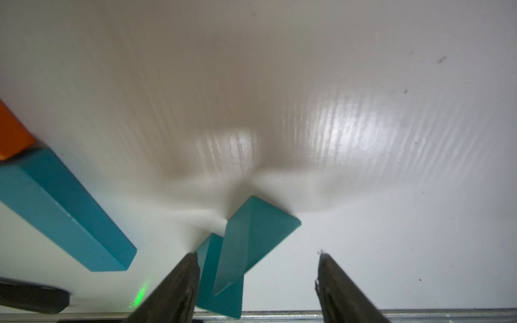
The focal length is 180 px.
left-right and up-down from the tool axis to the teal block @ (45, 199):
10.6cm to the left, then 3.1cm up
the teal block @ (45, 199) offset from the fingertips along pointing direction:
1.0cm
